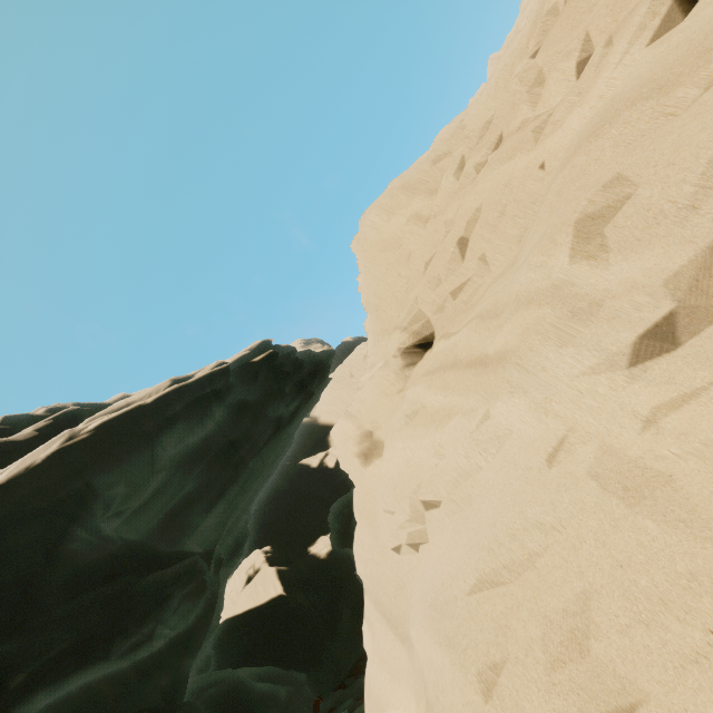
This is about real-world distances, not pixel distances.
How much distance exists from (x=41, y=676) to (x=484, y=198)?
16400mm

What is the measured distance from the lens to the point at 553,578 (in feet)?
6.98

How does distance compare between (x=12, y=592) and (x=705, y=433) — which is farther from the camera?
(x=12, y=592)

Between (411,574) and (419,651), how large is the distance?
53.1 inches

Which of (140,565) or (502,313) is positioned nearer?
(502,313)

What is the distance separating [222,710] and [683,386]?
21.6 m

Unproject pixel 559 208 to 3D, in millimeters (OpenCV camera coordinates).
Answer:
(1460, -1060, 2561)

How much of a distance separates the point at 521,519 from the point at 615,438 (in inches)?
30.9

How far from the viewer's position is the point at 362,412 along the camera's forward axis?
660 cm

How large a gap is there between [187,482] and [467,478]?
15707 millimetres

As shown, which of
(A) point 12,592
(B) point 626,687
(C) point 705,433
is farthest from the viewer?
(A) point 12,592

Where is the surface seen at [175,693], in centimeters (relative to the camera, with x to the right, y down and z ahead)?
(-727, 1353, 1431)

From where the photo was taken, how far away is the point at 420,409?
4113mm

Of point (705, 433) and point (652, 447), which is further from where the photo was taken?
point (652, 447)

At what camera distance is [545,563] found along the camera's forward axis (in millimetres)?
2209

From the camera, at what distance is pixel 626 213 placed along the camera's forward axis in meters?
2.15

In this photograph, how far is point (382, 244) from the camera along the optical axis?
6.86m

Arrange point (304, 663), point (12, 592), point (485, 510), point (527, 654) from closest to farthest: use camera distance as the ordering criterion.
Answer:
point (527, 654)
point (485, 510)
point (12, 592)
point (304, 663)

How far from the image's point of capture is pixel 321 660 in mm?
30672

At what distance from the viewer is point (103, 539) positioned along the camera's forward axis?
1414 cm

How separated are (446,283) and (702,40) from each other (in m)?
2.99

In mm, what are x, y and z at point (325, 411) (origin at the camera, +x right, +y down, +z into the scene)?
(-6381, 11486, 74250)

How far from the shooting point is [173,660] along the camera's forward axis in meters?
14.1
